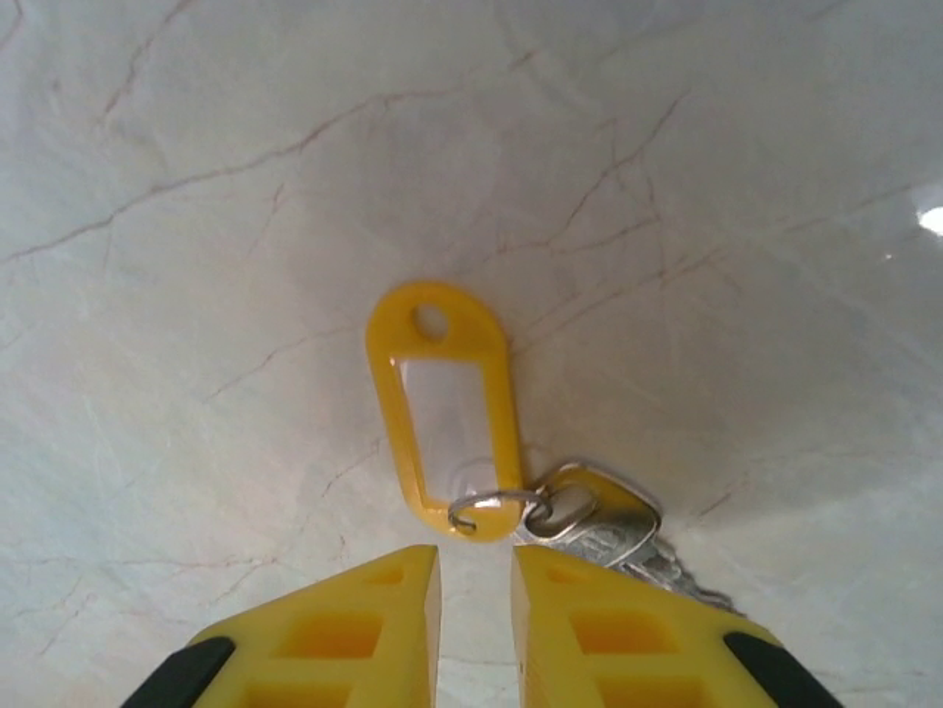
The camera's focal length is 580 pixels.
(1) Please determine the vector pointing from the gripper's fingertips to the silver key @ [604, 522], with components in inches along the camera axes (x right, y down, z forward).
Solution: (0.9, -0.3, 0.1)
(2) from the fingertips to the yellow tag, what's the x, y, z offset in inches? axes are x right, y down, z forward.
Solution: (-0.3, -1.3, -0.1)
